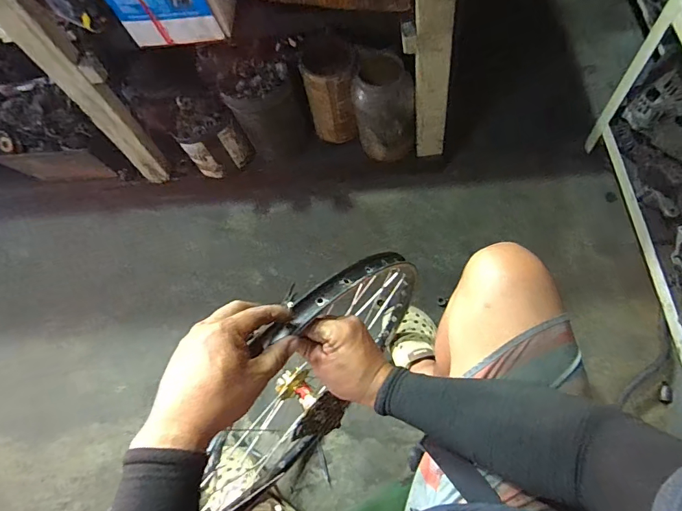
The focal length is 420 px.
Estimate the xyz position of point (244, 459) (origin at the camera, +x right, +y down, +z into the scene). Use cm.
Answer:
(-19.5, 42.5, 90.8)

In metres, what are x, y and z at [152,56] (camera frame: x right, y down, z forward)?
(-0.468, -0.504, 1.142)

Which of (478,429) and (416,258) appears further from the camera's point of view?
(416,258)

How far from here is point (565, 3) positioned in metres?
1.238

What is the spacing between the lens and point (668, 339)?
83.9cm

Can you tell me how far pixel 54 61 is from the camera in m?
0.871

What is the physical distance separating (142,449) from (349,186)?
2.924ft

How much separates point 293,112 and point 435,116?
353 millimetres

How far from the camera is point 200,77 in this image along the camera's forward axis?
3.901 feet

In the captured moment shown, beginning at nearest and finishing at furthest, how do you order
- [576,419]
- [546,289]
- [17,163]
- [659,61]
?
[576,419] → [546,289] → [659,61] → [17,163]

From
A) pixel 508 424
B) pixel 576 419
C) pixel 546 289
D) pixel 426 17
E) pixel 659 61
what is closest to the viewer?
pixel 576 419

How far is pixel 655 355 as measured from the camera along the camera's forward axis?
2.835 feet

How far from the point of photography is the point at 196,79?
1.191 metres

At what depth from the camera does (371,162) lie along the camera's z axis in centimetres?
114.7

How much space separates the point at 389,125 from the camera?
97.9 centimetres

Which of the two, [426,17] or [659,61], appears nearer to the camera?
[426,17]

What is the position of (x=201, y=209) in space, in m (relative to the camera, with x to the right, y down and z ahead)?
(-0.379, -0.129, 1.238)

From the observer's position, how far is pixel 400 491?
62.6 centimetres

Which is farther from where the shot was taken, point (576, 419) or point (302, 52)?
point (302, 52)

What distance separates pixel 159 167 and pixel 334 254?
0.501m

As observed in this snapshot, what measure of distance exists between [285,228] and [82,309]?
55.1cm

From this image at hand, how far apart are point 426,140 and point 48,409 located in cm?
112.9

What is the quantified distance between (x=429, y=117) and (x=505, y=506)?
81.2cm
